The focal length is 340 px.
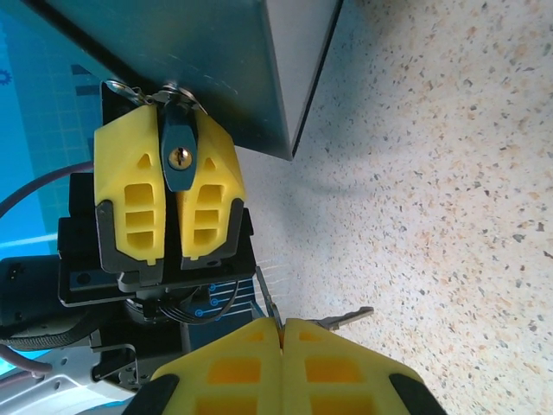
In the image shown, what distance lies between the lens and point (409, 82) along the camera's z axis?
0.565 ft

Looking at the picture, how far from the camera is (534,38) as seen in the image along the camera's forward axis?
0.111m

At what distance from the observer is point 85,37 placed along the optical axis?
97 millimetres

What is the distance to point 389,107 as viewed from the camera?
0.627ft

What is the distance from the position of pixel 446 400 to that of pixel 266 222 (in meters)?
0.378

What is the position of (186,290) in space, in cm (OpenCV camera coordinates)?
(-5.5, 4.7, 20.2)

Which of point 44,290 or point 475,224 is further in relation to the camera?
point 44,290

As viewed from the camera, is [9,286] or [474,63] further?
[9,286]

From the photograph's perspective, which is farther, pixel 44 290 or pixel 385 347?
pixel 385 347

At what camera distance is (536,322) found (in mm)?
126

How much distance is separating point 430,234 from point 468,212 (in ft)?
0.095

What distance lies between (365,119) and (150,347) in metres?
0.227

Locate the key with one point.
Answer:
[346,318]

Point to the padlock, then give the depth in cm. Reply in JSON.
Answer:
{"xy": [180, 156], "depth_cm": 11.9}

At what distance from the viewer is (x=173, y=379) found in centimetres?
6.2

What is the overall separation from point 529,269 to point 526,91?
0.065 meters

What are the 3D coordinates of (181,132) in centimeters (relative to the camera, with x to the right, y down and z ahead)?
(-3.2, -2.6, 11.4)

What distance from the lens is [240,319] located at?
809 mm

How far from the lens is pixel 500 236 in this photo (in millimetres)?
135
